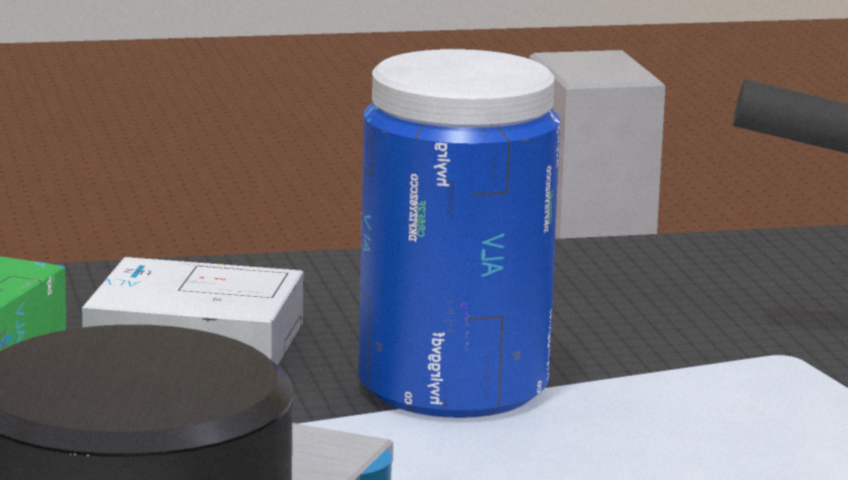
<question>How much distance lies between the box at column 203, row 300 and pixel column 93, row 52, point to point, in m? Round it. Just the number.</question>
<answer>4.2</answer>
<question>Looking at this photo, is the jar at column 458, row 232 farther from the camera than pixel column 93, row 52?</question>
<answer>no</answer>
<question>If you measured from the camera, would pixel column 348, row 143 or the box at column 203, row 300 be closer?</question>
<answer>box at column 203, row 300</answer>
